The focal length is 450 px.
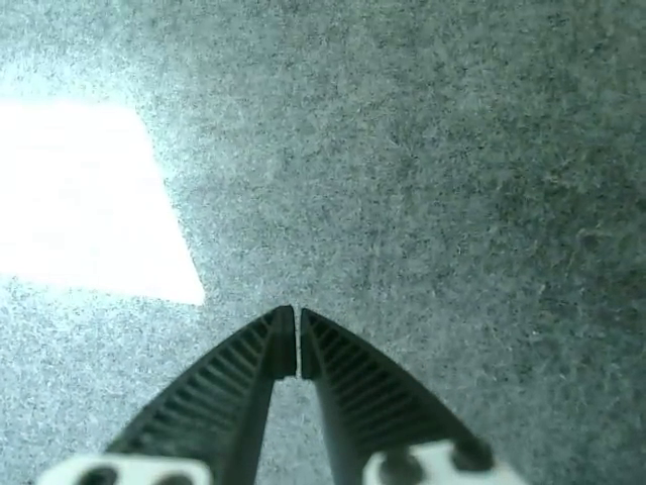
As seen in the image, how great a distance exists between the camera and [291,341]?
12.2cm

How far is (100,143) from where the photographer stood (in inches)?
12.20

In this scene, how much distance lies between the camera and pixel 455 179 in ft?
0.847

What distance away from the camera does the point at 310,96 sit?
28.1 cm

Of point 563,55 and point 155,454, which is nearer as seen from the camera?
point 155,454

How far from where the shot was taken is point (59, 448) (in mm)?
302

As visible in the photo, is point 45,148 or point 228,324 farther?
point 45,148

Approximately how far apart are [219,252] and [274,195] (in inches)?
1.95

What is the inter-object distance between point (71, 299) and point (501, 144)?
289 mm

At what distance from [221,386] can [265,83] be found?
231 millimetres

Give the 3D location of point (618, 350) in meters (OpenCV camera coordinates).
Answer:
(0.153, 0.055, 0.236)

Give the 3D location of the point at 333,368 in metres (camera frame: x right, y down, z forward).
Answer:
(0.003, 0.029, 0.105)

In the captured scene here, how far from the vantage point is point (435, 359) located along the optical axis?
0.836ft

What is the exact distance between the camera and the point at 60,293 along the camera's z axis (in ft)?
1.016

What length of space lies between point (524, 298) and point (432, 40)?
0.155m

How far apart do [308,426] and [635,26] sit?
0.939 feet

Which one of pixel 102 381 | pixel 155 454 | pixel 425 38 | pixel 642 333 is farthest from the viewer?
pixel 102 381

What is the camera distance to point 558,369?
9.50 inches

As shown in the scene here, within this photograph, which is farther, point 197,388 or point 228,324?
point 228,324

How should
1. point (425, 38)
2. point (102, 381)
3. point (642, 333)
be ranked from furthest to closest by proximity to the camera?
point (102, 381) > point (425, 38) > point (642, 333)

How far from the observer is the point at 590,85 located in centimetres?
24.7

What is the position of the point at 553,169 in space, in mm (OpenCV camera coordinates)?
(126, -40, 248)
